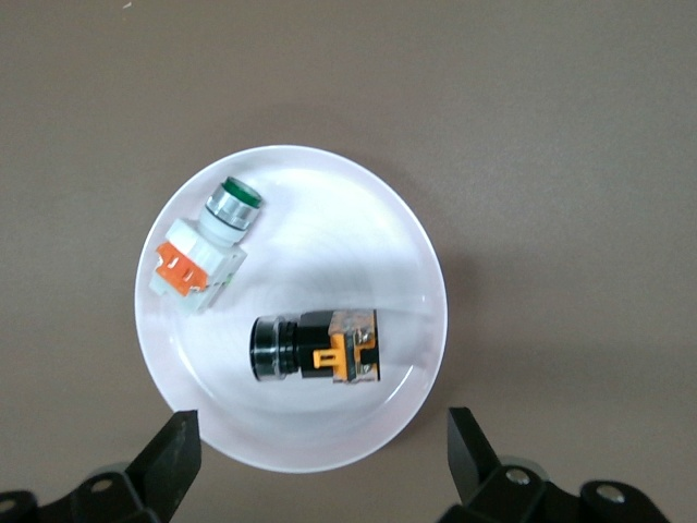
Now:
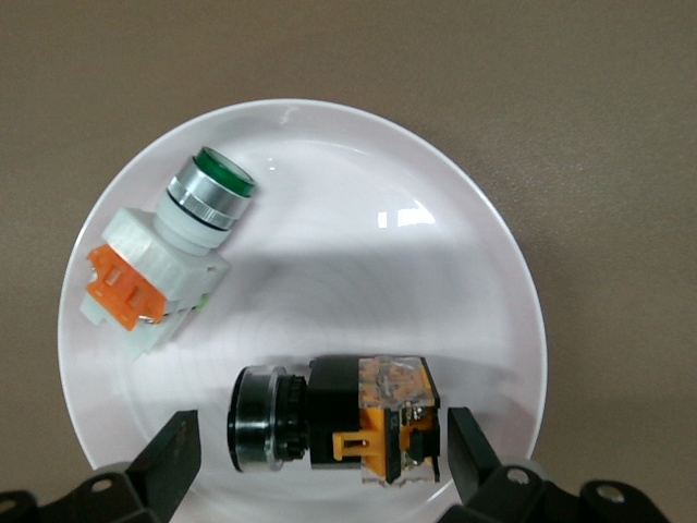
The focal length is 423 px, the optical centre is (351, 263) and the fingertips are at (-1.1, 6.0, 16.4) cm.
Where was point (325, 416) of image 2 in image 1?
[308, 340]
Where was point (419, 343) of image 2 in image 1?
[372, 301]
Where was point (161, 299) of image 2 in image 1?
[204, 275]
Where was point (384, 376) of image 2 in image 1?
[348, 319]
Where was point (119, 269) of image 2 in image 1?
[177, 257]
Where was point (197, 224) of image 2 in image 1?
[226, 227]
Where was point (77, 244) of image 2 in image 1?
[147, 243]
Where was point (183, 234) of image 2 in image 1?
[217, 233]
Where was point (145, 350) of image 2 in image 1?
[192, 311]
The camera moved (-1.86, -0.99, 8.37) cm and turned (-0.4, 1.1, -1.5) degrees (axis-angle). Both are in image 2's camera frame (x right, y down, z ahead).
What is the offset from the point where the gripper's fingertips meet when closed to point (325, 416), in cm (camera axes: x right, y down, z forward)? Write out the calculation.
Same point in image 1: (308, 340)
Lens distortion: small
With the camera's turn undone = (308, 340) rotated by (0.4, -1.1, 1.5) degrees = (298, 336)
Shift in y = 336 − 416 = -80 px
Pixels from centre = 336 − 263 = 73 px
Depth = (focal length × move down − pixels from centre × move ahead) / shift = (423 × (-0.99) − 73 × 8.37) / (-80) = (-418.77 − 611.01) / (-80) = -1029.78 / (-80) = 12.9 cm
Right of the camera = (x − centre x) × depth / focal length = (325 − 351) × 12.9 / 423 = -0.8 cm
Down from the camera = (y − centre y) × depth / focal length = (416 − 263) × 12.9 / 423 = 4.7 cm
From the fingertips = (right, down, depth) − fingertips = (-0.8, 4.7, 12.9) − (-1.1, 6.0, 16.4) = (0.3, -1.3, -3.5) cm
Between the fingers? maybe
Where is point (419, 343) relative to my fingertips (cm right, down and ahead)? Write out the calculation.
Same point in image 1: (372, 301)
Lens distortion: small
With the camera's turn undone = (372, 301) rotated by (0.4, -1.1, 1.5) degrees = (363, 298)
Shift in x = 363 − 419 = -56 px
Pixels from centre = 363 − 351 = 12 px
Depth = (focal length × move right − pixels from centre × move ahead) / shift = (423 × (-1.86) − 12 × 8.37) / (-56) = (-786.78 − 100.44) / (-56) = -887.22 / (-56) = 15.8 cm
Right of the camera = (x − centre x) × depth / focal length = (419 − 351) × 15.8 / 423 = 2.5 cm
Down from the camera = (y − centre y) × depth / focal length = (343 − 263) × 15.8 / 423 = 3.0 cm
From the fingertips = (right, down, depth) − fingertips = (2.5, 3.0, 15.8) − (-1.1, 6.0, 16.4) = (3.6, -3.0, -0.6) cm
Between the fingers? no
